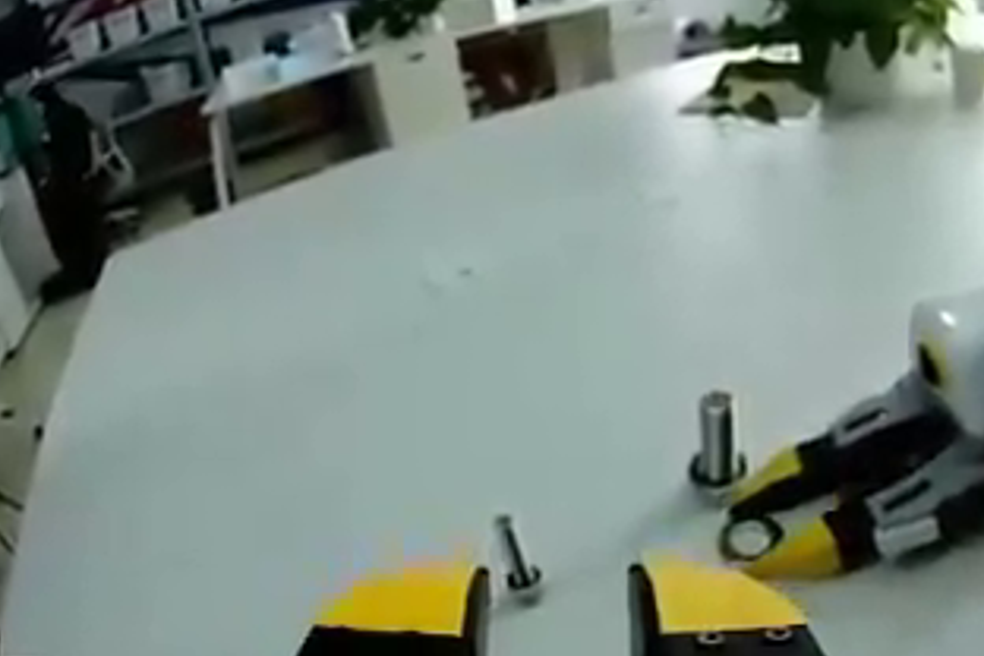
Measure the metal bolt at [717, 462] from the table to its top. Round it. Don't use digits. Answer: seven centimetres
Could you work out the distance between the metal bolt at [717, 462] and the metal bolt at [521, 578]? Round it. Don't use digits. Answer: twelve centimetres
